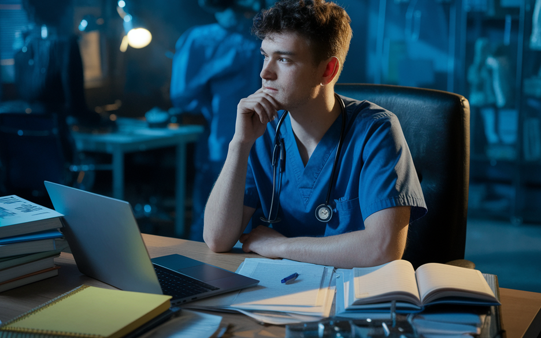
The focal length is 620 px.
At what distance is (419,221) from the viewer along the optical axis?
162 cm

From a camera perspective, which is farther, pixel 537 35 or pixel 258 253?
pixel 537 35

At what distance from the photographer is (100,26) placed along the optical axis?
4359mm

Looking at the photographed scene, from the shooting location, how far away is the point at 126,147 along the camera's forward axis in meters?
3.54

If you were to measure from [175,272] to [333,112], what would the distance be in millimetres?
627

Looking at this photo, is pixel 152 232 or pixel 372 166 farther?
pixel 152 232

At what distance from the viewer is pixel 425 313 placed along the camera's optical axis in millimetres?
1020

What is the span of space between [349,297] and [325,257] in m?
0.30

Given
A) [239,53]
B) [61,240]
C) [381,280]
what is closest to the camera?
[381,280]

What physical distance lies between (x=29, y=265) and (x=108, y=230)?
9.2 inches

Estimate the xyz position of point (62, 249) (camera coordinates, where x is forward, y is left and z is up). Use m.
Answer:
(1.43, 0.48, -0.19)

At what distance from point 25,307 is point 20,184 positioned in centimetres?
237

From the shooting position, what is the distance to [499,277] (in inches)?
125

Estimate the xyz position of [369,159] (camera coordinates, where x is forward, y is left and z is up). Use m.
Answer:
(1.50, -0.24, 0.02)

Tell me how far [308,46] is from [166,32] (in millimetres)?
3065

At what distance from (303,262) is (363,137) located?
376 millimetres

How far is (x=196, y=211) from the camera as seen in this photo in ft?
13.2

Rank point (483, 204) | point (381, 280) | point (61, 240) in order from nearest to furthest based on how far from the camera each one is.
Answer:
point (381, 280) → point (61, 240) → point (483, 204)

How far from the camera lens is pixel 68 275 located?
4.21ft

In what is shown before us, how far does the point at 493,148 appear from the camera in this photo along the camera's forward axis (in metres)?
4.34

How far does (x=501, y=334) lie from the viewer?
982mm

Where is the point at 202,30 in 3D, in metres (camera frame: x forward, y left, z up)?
(3.99, 0.44, 0.90)
